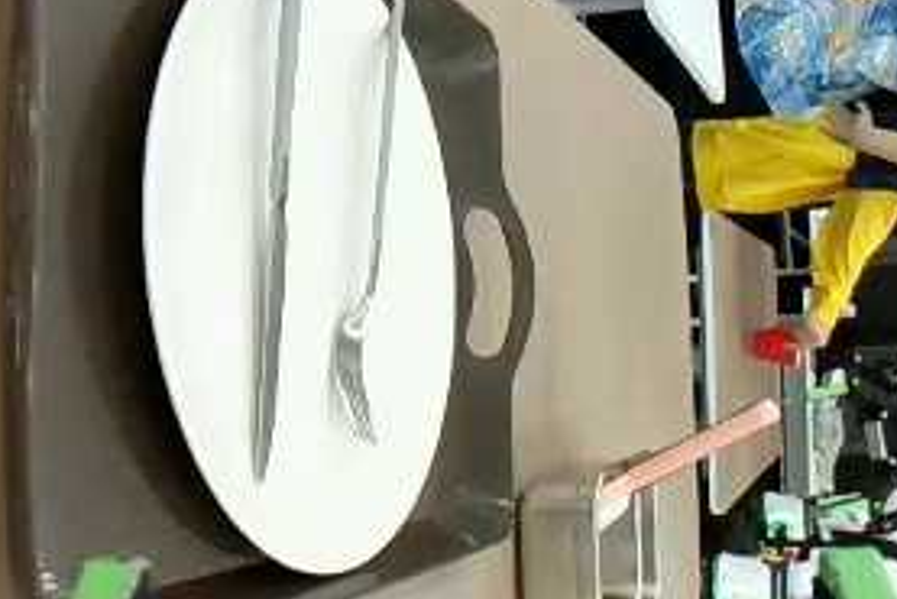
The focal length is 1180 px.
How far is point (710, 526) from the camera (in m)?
2.324
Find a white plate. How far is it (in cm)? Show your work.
Location: (331, 500)
Opposite edges: (299, 53), (299, 568)
Size in the image = 568 - 53 = 515 px
Actual size ≈ 19.6 cm
Depth = focal length * actual size / size in the image = 1180 * 19.6 / 515 = 44.9 cm
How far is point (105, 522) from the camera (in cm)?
35.9
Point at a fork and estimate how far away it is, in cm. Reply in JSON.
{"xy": [348, 354], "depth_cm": 49.3}
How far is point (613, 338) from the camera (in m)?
0.996
